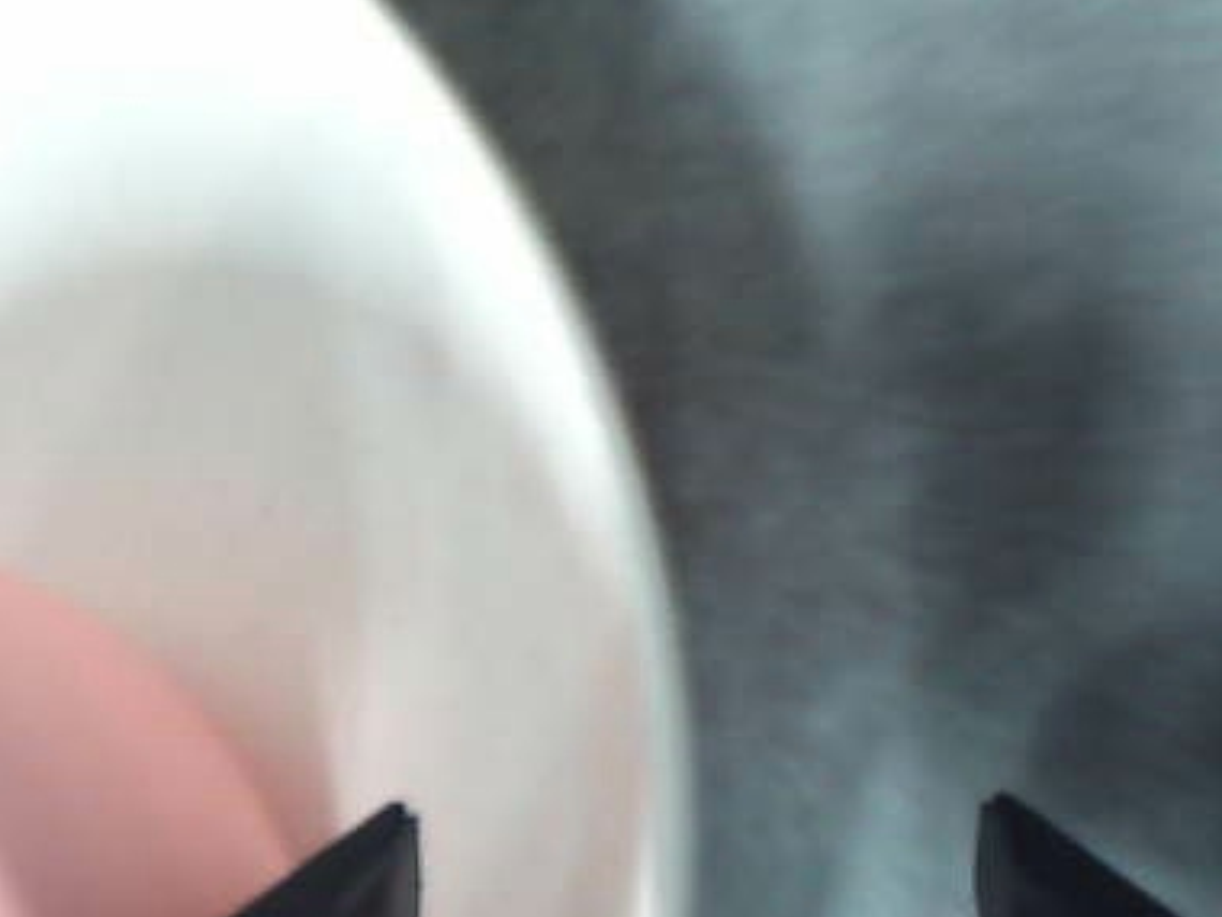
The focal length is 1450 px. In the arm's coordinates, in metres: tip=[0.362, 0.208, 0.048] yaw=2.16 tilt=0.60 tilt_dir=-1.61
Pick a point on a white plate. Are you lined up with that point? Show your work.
White plate: at (82, 246)
Where the gripper would land if it went straight down: (778, 811)
Error right in the picture ≈ -0.081 m
Error up in the picture ≈ 0.055 m
Picture right, in the arm's axes = (cos(yaw), sin(yaw)) = (cos(2.16), sin(2.16)) = (-0.556, 0.831)
Picture up, in the arm's axes = (-sin(yaw), cos(yaw)) = (-0.831, -0.556)
Move = error right · picture right + error up · picture up = -0.081 · (-0.556, 0.831) + 0.055 · (-0.831, -0.556) = (-0.001, -0.098) m
Goal = tip + move = (0.362, 0.208) + (-0.001, -0.098) = (0.361, 0.110) m
Distance to move = √((-0.001)² + (-0.098)²) = 0.098 m
Lined up (within 0.02 m)? 0.098 ≥ 0.02, so no
